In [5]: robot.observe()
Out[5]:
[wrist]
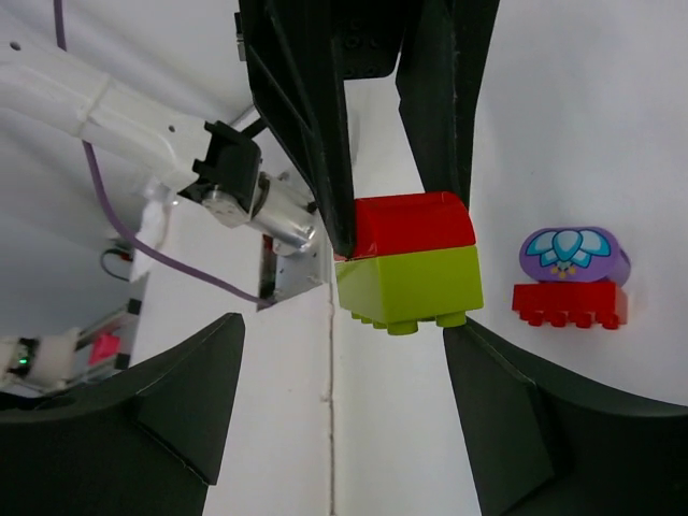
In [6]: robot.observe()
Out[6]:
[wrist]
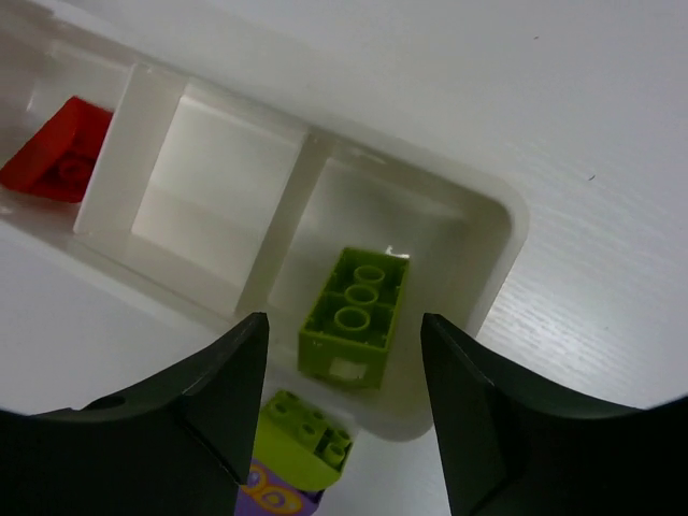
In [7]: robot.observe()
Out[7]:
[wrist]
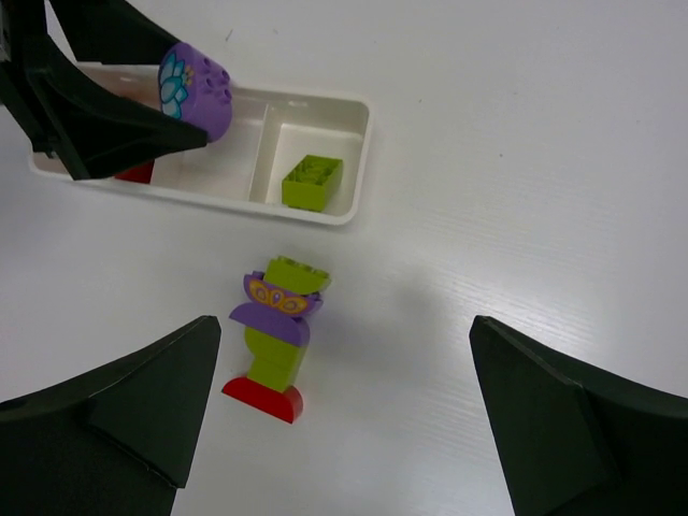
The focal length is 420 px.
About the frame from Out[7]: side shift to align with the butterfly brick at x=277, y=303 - Left by 5.5 cm
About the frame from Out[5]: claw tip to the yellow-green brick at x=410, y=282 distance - 3.8 cm
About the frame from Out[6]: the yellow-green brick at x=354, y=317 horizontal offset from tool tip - Right by 0.4 cm
